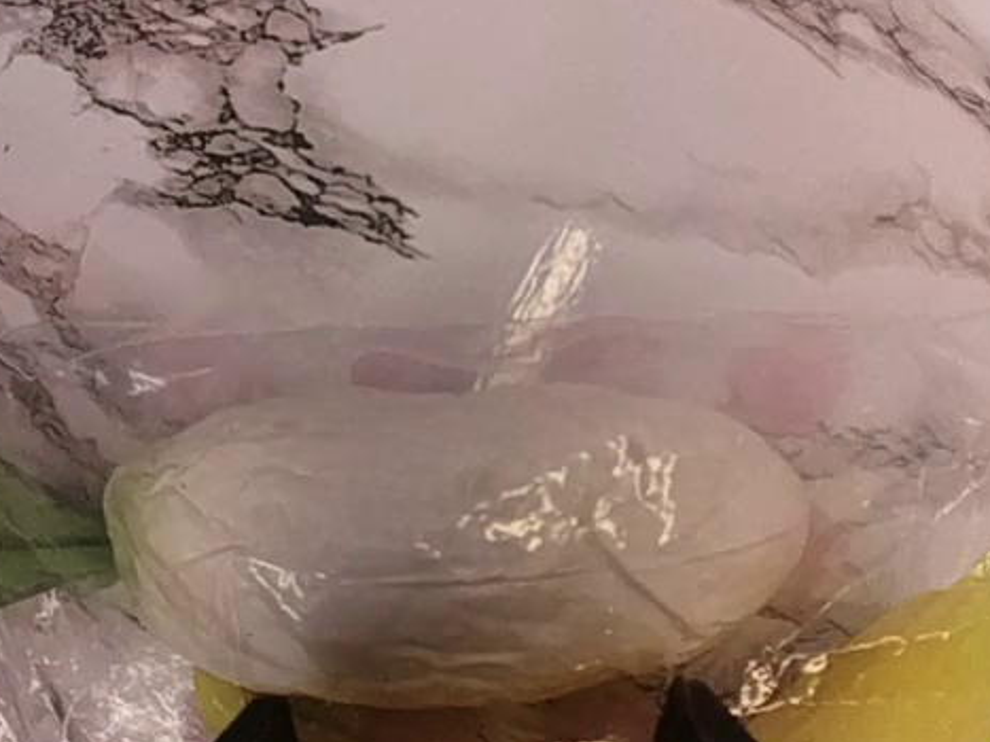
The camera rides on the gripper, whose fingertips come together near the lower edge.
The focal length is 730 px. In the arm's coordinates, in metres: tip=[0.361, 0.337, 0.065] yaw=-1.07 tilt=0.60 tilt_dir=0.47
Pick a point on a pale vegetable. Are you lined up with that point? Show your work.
Pale vegetable: at (507, 543)
Going straight down, the gripper lands at: (472, 687)
Offset right in the picture ≈ 0.005 m
Offset up in the picture ≈ 0.024 m
Picture right, in the arm's axes = (cos(yaw), sin(yaw)) = (cos(-1.07), sin(-1.07)) = (0.480, -0.877)
Picture up, in the arm's axes = (-sin(yaw), cos(yaw)) = (0.877, 0.480)
Move = offset right × picture right + offset up × picture up = 0.005 × (0.480, -0.877) + 0.024 × (0.877, 0.480) = (0.023, 0.007) m
New position = tip + move = (0.361, 0.337) + (0.023, 0.007) = (0.384, 0.344) m
Distance to move = √(0.023² + 0.007²) = 0.024 m
Lined up (within 0.02 m)? 0.024 ≥ 0.02, so no
